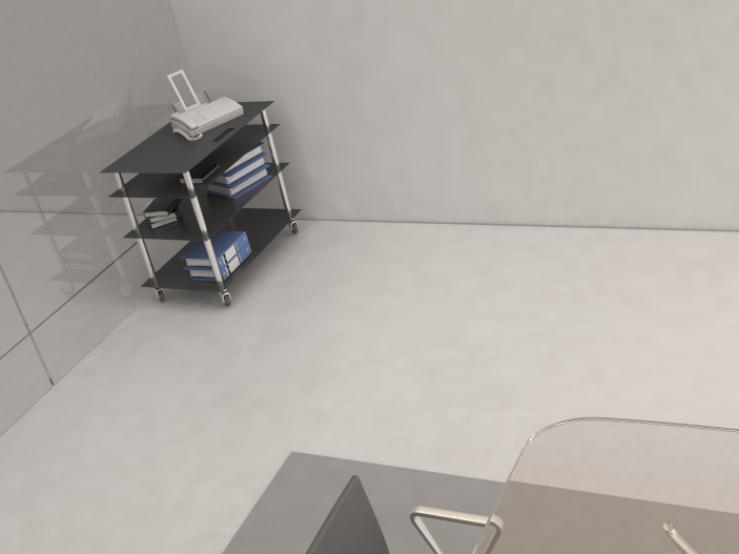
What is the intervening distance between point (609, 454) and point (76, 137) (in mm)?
3442

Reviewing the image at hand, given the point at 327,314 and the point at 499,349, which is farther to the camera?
the point at 327,314

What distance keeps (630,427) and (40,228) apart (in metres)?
3.24

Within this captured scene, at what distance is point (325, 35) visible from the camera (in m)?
5.31

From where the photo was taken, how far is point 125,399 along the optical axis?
4645mm

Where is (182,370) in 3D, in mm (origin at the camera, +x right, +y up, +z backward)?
(-960, -480, -4783)

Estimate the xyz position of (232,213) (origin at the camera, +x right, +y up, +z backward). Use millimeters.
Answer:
(-763, 352, -5222)

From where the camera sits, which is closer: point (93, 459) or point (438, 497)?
point (438, 497)

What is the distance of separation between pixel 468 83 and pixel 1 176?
2459mm

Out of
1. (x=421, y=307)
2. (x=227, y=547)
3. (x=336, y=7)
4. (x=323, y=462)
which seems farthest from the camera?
(x=336, y=7)

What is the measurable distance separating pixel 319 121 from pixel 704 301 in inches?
97.8

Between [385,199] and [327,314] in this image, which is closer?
[327,314]

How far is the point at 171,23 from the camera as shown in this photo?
5.62m

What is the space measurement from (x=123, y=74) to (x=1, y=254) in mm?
1326

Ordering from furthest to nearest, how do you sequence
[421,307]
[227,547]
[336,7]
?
[336,7] → [421,307] → [227,547]

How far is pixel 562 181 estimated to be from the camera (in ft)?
17.1

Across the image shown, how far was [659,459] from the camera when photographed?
2.58m

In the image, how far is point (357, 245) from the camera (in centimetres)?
562

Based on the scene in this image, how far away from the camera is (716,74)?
4.57 metres

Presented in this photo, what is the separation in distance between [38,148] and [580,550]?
3.49m

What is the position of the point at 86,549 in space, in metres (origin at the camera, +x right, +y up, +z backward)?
(-1.14, -1.10, -3.76)

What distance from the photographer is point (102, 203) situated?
5.15 m

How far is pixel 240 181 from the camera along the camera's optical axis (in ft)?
17.8
